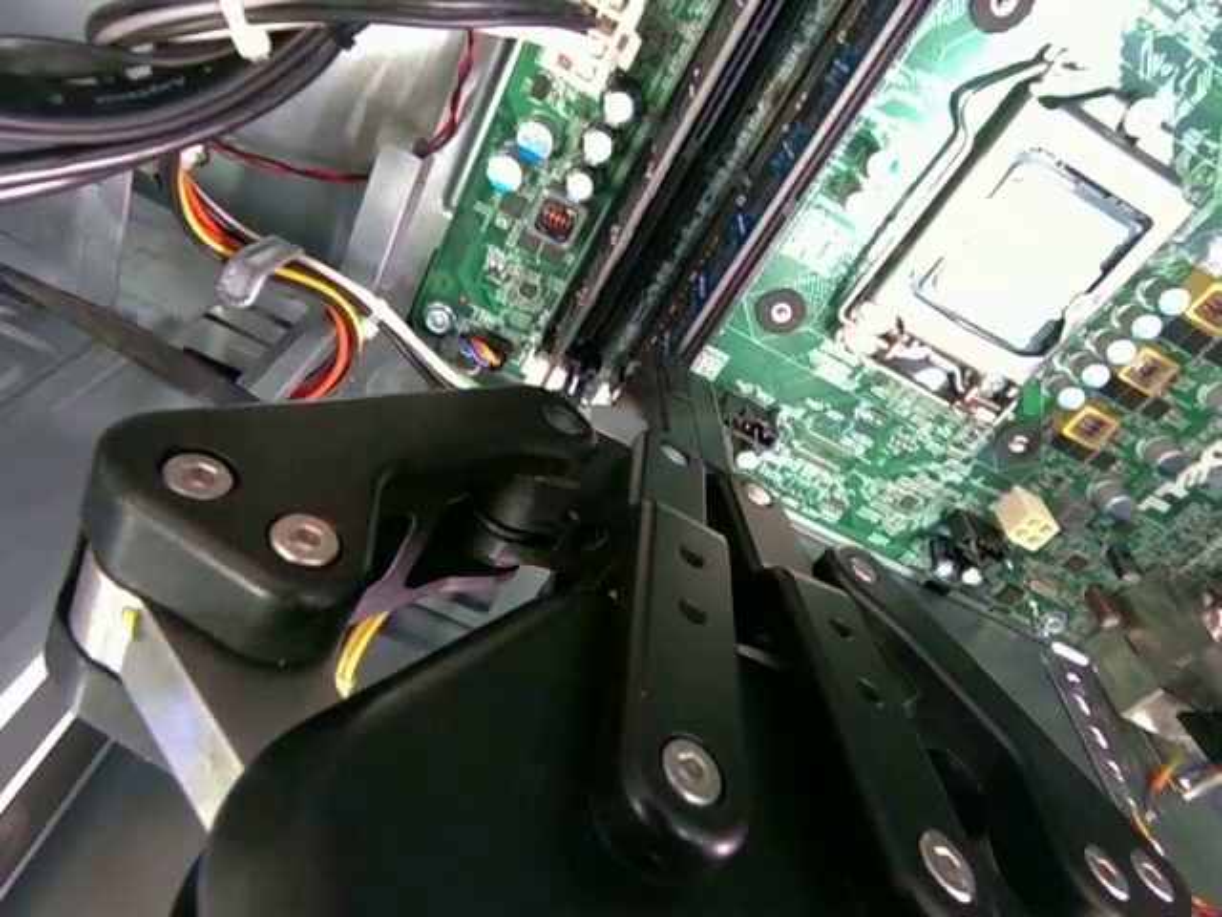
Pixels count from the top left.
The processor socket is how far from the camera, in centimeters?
16.2 centimetres.
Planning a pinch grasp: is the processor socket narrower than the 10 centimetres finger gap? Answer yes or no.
Yes.
